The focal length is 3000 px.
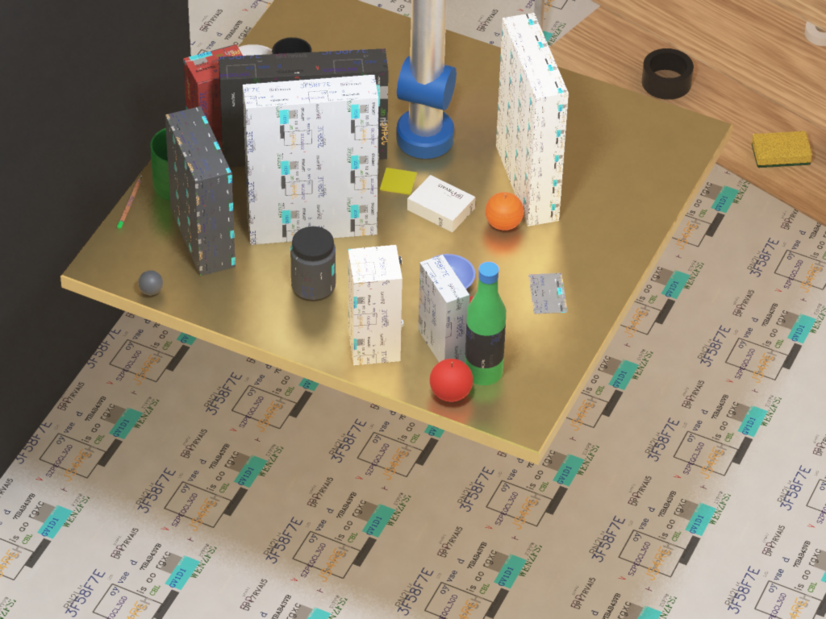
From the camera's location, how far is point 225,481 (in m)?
5.42

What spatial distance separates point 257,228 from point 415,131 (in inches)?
13.32

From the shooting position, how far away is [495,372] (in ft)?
15.23

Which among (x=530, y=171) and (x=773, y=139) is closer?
(x=530, y=171)

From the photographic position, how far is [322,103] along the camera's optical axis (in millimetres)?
4641

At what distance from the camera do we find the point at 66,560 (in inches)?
208.26

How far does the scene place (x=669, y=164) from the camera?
196.57 inches

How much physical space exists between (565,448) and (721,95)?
100.3 centimetres

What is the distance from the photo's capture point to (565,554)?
531.8 cm

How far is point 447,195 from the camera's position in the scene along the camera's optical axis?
489.5 centimetres

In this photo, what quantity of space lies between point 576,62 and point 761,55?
473 mm

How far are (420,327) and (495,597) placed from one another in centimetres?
72.8

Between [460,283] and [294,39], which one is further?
[294,39]

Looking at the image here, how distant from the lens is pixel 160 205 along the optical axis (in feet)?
16.10

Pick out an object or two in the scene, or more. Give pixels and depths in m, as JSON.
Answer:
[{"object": "box", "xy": [442, 309], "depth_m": 4.589}]

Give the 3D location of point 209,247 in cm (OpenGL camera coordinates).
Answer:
(-32.3, 9.9, -476.2)

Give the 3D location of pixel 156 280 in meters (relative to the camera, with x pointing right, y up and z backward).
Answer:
(-0.406, 0.045, -4.747)

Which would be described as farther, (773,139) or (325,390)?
(773,139)
